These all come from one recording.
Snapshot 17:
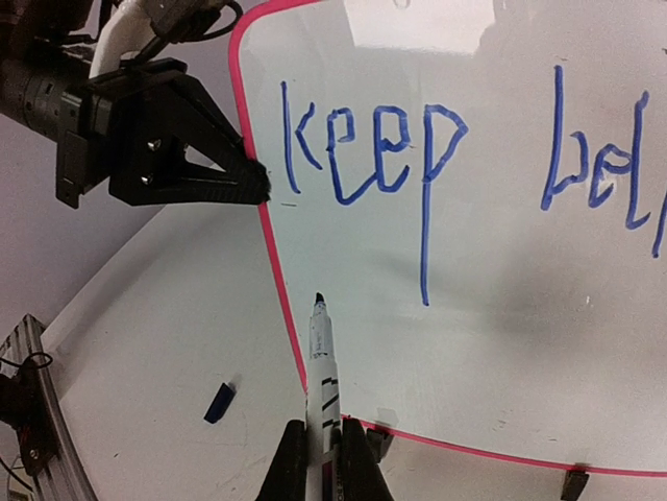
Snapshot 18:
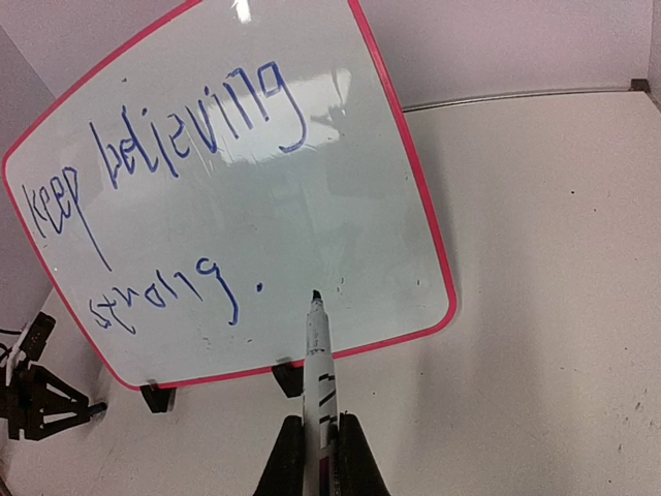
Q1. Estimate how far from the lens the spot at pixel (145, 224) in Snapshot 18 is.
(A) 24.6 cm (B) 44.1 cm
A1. A

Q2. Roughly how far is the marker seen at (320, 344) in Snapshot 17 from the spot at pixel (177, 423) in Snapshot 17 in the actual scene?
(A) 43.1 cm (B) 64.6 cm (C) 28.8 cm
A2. C

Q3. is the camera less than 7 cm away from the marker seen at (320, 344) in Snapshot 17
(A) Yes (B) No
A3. B

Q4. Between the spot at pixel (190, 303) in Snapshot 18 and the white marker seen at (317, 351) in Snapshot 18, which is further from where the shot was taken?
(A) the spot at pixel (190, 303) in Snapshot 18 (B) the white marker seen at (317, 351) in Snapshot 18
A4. A

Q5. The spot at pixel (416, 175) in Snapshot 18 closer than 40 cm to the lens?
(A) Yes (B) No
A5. A

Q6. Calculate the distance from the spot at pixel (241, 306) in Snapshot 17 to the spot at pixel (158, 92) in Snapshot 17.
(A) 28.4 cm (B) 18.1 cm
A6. A

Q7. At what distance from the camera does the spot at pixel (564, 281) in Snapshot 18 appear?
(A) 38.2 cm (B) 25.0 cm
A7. B

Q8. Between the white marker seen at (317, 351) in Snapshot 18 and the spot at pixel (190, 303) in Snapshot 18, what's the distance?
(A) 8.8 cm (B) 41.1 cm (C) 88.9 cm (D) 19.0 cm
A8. D

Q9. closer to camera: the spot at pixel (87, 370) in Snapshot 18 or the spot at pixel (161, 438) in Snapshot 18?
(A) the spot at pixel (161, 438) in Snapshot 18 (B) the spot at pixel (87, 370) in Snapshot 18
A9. A

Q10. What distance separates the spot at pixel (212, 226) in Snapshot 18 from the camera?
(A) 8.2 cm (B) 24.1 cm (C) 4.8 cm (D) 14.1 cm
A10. B

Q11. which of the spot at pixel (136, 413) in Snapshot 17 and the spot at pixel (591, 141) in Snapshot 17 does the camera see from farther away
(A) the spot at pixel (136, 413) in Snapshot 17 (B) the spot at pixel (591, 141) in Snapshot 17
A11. A

